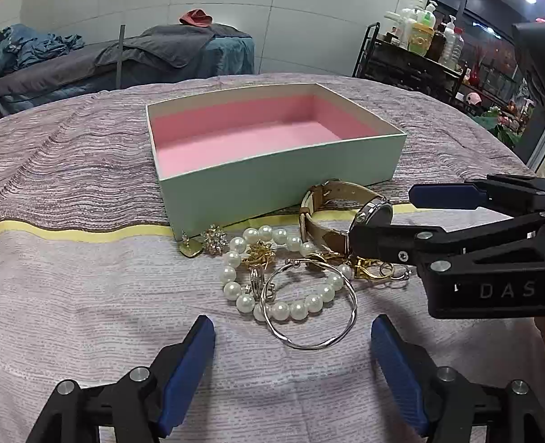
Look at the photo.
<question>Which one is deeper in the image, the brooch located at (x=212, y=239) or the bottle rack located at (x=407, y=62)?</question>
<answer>The bottle rack.</answer>
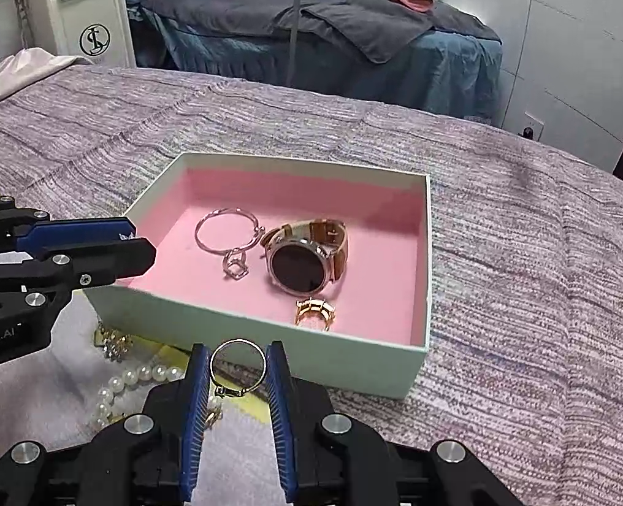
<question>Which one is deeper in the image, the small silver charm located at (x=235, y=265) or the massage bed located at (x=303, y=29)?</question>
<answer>The massage bed.</answer>
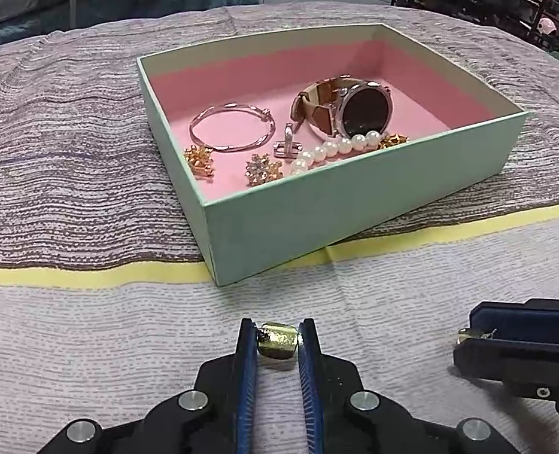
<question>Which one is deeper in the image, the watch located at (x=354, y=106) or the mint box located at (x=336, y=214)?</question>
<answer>The watch.</answer>
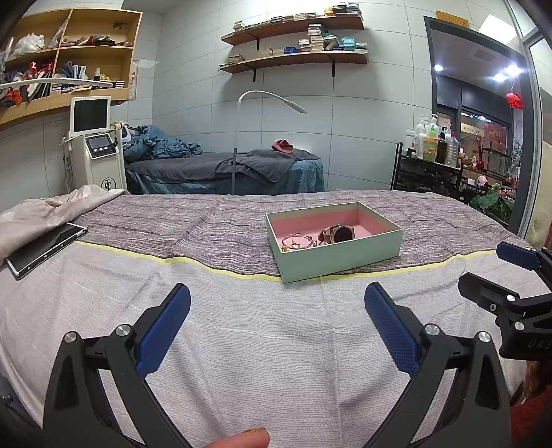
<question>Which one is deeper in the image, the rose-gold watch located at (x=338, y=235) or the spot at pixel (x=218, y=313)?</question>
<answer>The rose-gold watch located at (x=338, y=235).</answer>
